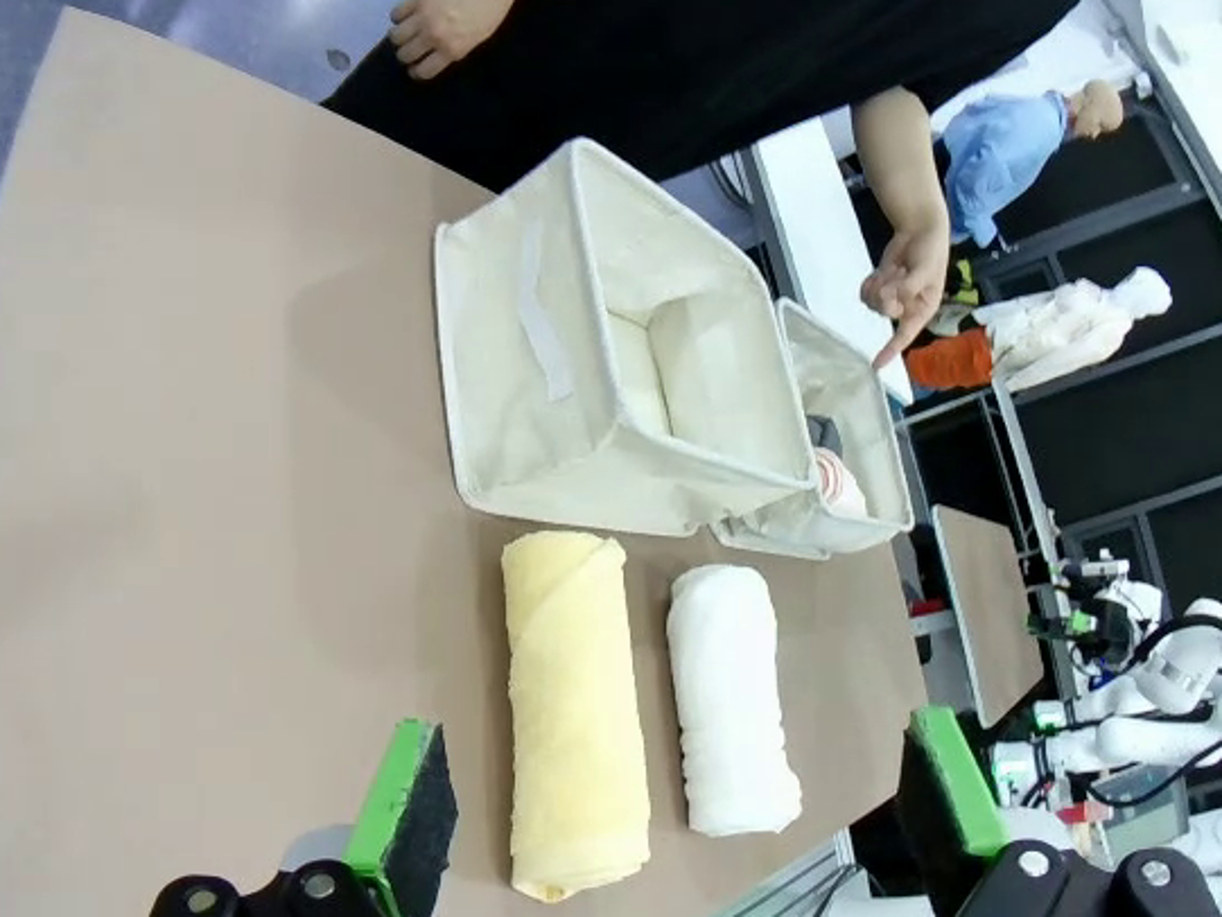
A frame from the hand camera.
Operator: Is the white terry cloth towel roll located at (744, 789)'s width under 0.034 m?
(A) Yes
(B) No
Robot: (B)
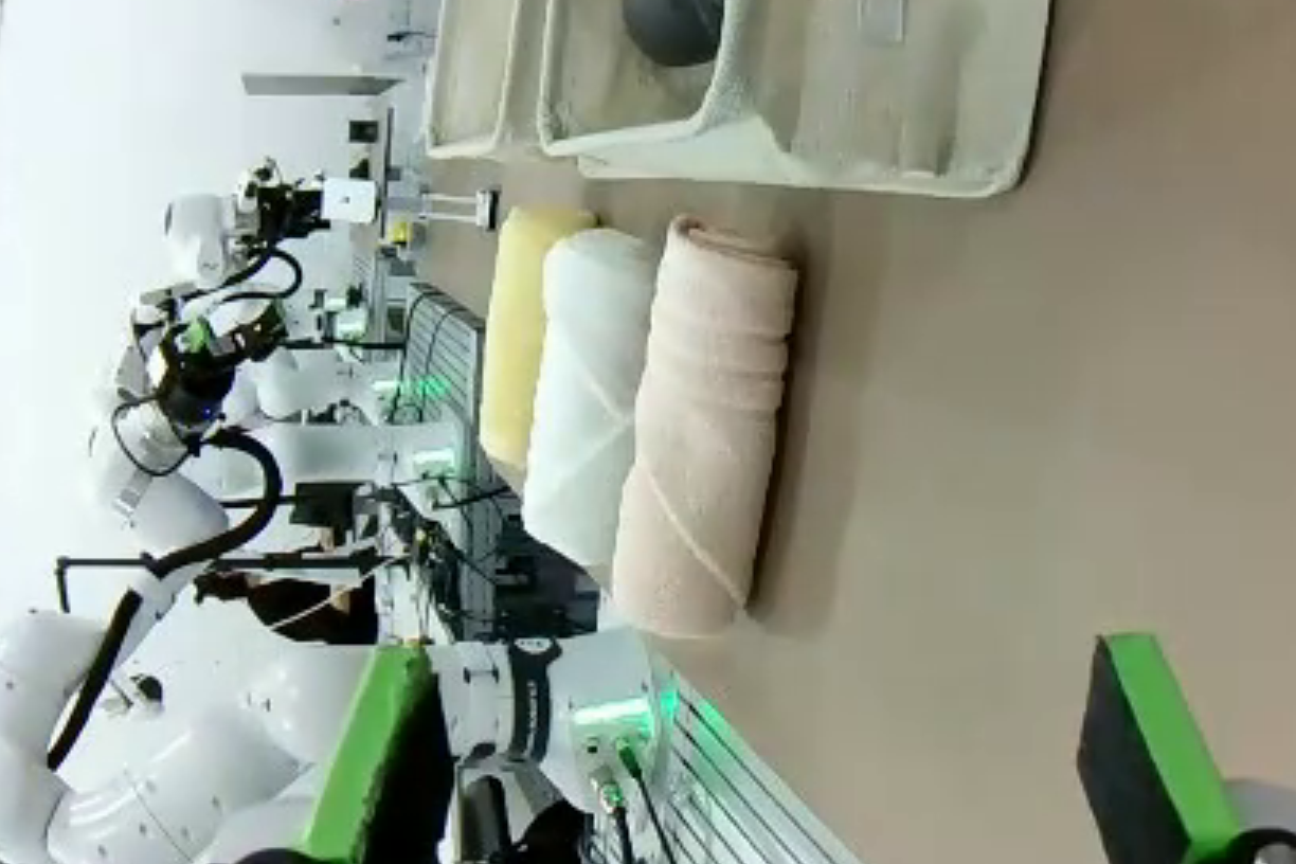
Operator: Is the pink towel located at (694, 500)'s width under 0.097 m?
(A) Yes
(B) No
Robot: (A)
